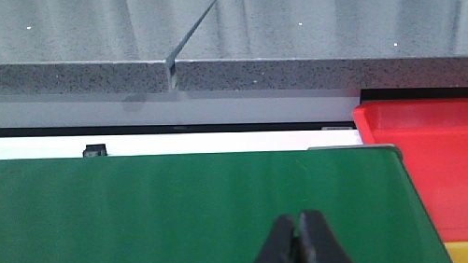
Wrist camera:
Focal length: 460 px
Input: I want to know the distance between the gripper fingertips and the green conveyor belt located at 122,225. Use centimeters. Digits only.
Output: 22.0
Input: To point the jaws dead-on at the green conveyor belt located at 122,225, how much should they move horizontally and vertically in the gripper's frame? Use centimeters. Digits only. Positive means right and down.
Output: -11.5, 9.7
